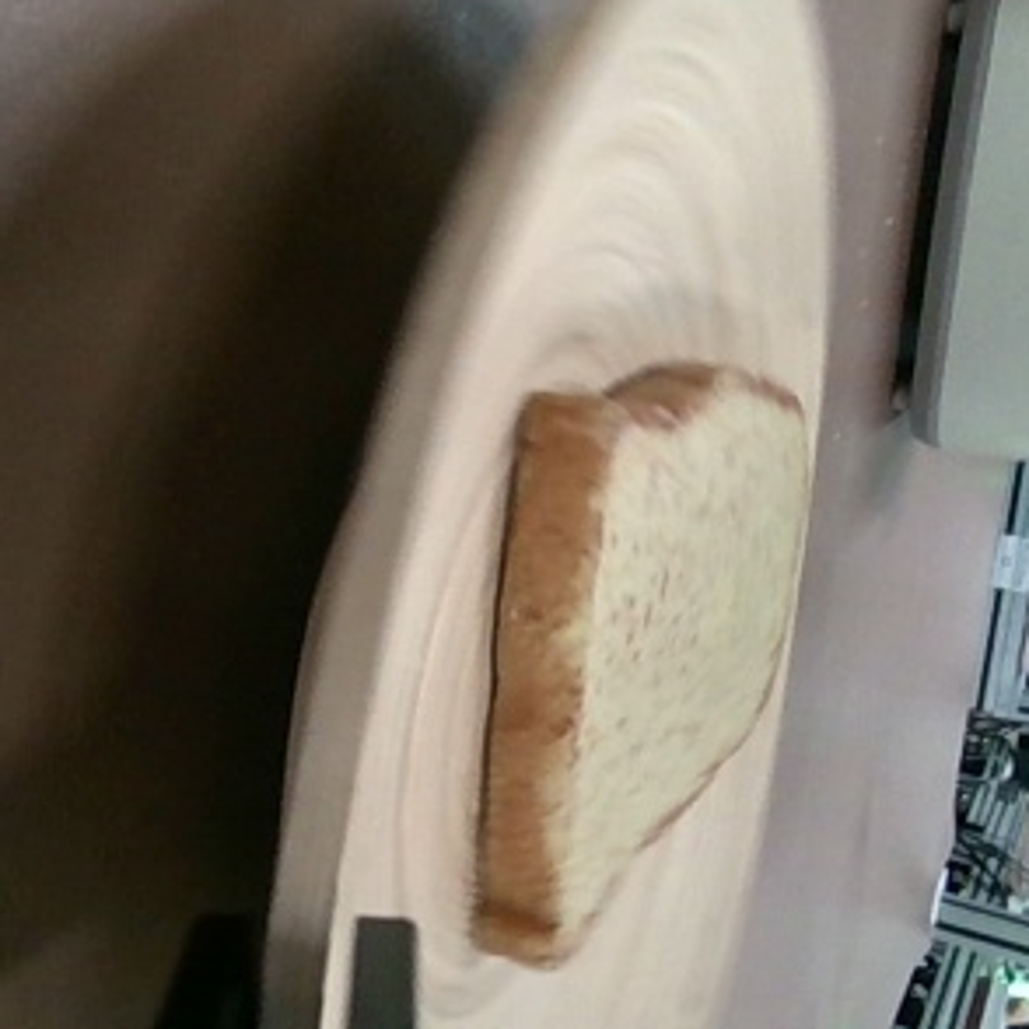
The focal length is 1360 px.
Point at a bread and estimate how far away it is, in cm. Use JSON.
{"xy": [652, 537], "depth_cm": 23.8}
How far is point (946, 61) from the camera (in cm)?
68.4
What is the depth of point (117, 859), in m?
0.204
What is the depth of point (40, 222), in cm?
17.0
